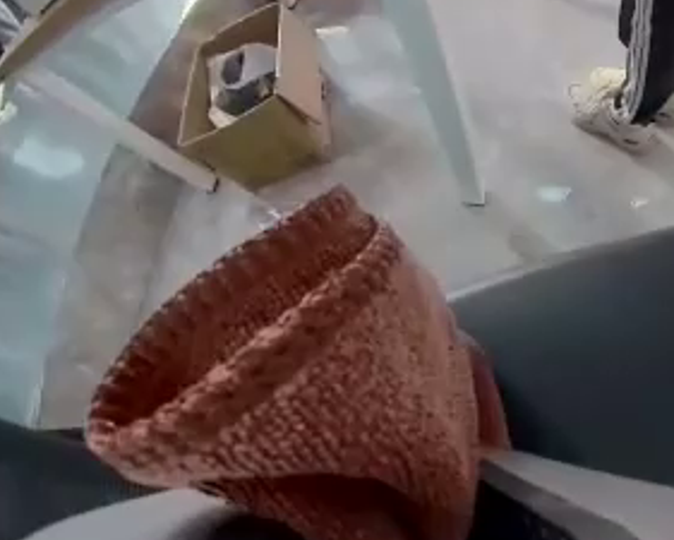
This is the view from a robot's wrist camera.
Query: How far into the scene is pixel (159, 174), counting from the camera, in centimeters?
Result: 127.3 centimeters
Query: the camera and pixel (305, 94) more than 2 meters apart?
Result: no
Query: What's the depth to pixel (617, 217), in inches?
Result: 27.3 inches
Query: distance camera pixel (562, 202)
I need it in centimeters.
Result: 76.2 centimeters
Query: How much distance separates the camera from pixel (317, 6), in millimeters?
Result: 1343 millimeters
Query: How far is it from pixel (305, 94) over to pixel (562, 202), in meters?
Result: 0.720 meters
